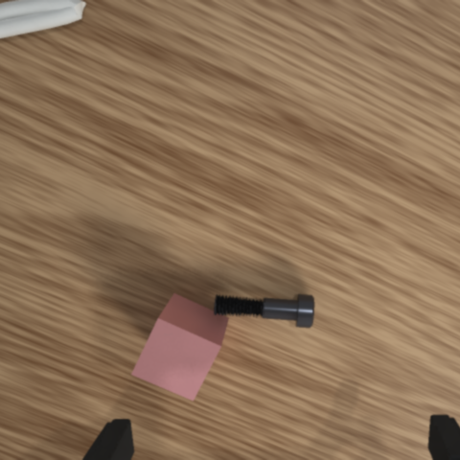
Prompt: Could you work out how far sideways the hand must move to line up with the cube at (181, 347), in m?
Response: 0.043 metres to the left

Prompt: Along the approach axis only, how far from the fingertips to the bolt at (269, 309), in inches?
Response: ~2.6 inches

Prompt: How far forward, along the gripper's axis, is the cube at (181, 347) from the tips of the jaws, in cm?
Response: ~4.9 centimetres

